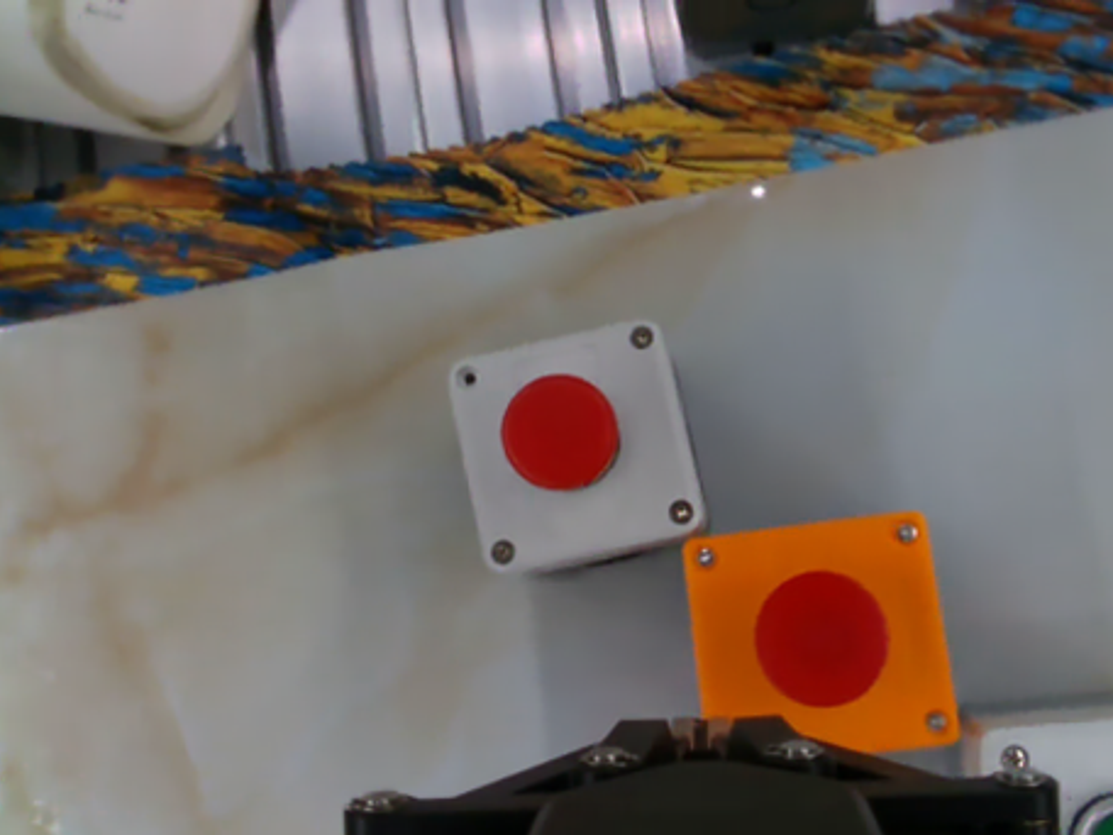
The real width of the red button at (562,426) is roughly 3.5 cm.
The real-world distance between the red button at (562,426) and the orange box at (816,618) is approximately 9.5 cm.
The distance from the camera to the red button at (562,426) is 32.8 cm.
